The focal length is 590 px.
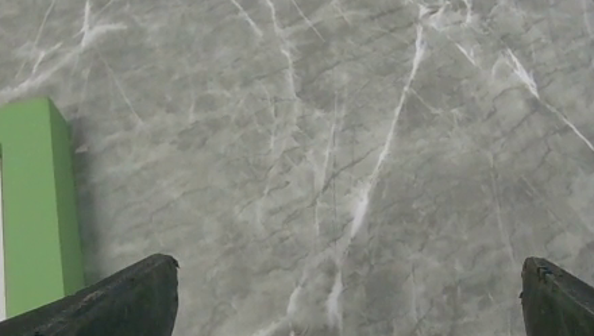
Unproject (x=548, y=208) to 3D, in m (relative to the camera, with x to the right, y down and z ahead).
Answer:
(0.105, 0.017, 0.233)

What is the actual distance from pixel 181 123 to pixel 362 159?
8.7cm

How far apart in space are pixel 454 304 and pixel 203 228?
4.19 inches

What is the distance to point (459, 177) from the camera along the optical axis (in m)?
0.247

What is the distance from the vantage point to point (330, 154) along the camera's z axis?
26.2 cm

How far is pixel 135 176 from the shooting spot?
268 millimetres

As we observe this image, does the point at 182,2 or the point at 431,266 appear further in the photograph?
the point at 182,2

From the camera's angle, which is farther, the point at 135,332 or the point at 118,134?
the point at 118,134

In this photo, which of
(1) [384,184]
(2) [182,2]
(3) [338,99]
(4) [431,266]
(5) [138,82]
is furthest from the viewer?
(2) [182,2]

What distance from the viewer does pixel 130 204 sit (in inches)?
10.22

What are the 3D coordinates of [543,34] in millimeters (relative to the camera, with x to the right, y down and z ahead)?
(125, -68, 287)

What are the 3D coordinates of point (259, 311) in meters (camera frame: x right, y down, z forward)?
(-0.014, 0.055, 0.225)

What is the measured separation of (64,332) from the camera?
0.329ft

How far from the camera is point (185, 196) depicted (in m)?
0.258

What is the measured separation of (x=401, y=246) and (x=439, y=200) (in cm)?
2.7

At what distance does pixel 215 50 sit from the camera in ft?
1.002

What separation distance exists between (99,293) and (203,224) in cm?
13.1

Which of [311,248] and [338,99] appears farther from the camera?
[338,99]

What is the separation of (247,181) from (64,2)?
163mm

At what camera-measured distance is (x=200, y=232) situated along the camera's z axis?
0.248m

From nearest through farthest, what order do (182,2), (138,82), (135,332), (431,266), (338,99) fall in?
(135,332) → (431,266) → (338,99) → (138,82) → (182,2)

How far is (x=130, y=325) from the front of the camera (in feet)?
0.410
